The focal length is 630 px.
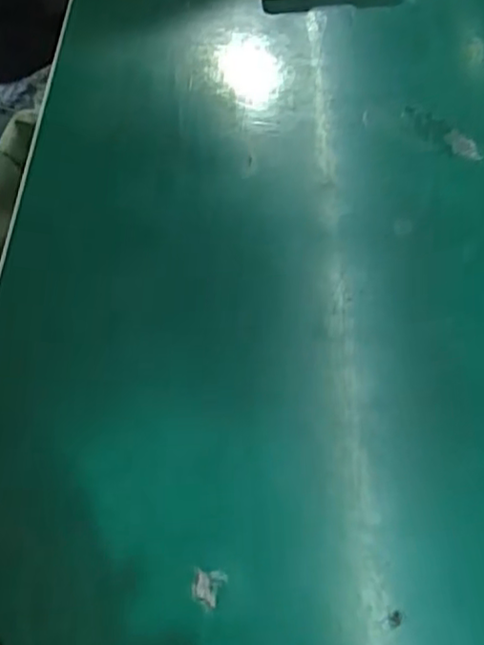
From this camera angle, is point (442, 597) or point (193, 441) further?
point (193, 441)

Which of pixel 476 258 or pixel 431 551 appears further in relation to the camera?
pixel 476 258

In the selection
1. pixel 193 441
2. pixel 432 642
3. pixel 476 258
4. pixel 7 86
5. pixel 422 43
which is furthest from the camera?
pixel 7 86

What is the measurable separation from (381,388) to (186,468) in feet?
0.210

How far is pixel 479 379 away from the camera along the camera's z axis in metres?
0.194

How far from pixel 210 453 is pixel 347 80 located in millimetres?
174

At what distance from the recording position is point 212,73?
272mm

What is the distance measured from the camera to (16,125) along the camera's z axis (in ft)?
1.915

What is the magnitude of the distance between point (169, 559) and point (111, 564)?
0.016 meters

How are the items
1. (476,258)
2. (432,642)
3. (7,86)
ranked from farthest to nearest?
(7,86)
(476,258)
(432,642)

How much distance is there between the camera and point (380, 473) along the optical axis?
18.3 cm

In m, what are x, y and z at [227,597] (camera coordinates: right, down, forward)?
(-0.004, 0.072, 0.170)

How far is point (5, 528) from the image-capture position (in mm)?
184

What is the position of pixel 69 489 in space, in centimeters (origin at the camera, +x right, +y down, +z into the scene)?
(-5.0, 4.9, 18.8)

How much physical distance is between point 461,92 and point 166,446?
187 mm

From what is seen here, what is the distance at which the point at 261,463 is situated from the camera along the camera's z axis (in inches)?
7.41

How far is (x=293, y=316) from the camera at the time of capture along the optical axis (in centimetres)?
21.3

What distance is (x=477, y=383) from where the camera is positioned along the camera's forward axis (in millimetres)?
194

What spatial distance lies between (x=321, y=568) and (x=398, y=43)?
0.224m

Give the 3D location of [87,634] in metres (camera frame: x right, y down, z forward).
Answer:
(-0.039, 0.079, 0.166)

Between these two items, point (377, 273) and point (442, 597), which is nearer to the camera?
point (442, 597)

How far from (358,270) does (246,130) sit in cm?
8.0

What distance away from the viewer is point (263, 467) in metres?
0.188
